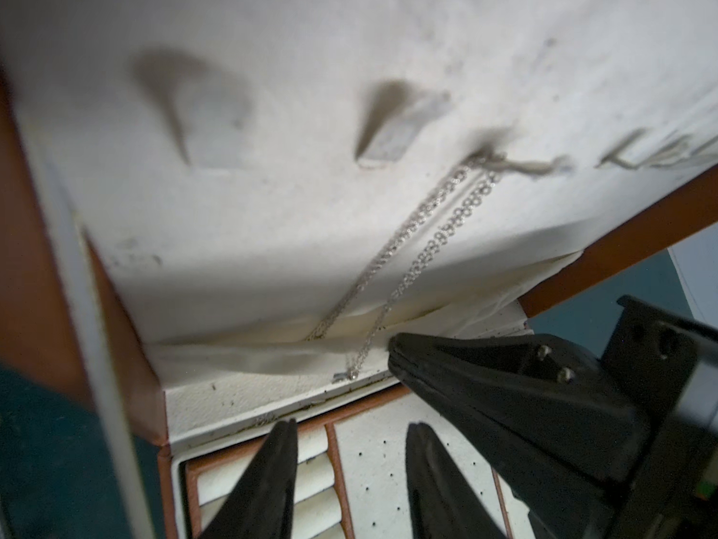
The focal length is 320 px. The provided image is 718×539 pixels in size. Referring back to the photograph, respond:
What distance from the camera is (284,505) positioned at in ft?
0.272

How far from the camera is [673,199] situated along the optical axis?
15.0 cm

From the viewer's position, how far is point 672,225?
153mm

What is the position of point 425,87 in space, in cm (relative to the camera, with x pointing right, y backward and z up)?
(0.9, -4.5, 2.4)

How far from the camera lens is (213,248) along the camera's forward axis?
0.204ft

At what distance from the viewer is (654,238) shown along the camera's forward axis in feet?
0.525

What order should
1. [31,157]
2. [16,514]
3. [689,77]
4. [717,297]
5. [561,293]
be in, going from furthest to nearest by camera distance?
[717,297] → [561,293] → [16,514] → [689,77] → [31,157]

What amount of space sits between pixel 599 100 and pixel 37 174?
8.9 centimetres

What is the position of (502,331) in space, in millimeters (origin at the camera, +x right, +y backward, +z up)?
(94, -216, -38)

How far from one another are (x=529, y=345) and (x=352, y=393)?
8.5 centimetres

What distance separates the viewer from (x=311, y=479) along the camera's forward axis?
0.486ft

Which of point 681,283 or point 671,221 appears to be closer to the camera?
point 671,221

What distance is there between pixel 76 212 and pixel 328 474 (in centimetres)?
14.6

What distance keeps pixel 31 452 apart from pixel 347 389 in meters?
0.148

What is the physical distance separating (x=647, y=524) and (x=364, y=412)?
0.344 feet

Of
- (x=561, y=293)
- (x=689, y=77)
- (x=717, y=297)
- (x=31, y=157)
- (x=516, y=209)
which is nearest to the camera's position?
(x=31, y=157)

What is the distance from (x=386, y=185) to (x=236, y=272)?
0.126 feet

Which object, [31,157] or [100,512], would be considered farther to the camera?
[100,512]

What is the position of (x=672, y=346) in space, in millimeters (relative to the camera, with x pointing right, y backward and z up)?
(97, -102, -22)

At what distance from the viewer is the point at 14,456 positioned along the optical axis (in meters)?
0.147

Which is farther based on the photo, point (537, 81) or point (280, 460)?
point (280, 460)

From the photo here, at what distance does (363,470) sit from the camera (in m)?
0.158

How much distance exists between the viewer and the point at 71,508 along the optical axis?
153 mm
